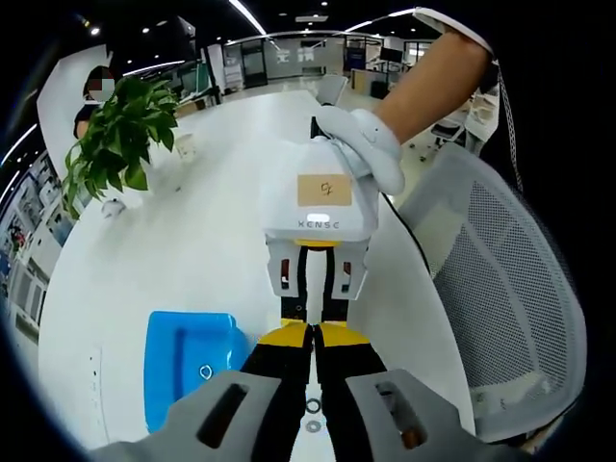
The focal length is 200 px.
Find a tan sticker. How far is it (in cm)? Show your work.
Pixel: (318, 190)
Endpoints: (297, 190), (350, 189)
Span in the image = sqrt((350 - 297)^2 + (190 - 189)^2) = 53 px
Real span: about 2.5 cm
Distance = focal length * real span / span in the image = 200 * 2.5 / 53 = 9.4 cm
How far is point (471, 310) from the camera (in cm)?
21.4
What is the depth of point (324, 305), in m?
0.169
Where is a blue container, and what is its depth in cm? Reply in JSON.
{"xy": [191, 346], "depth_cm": 19.7}
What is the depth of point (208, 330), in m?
0.206
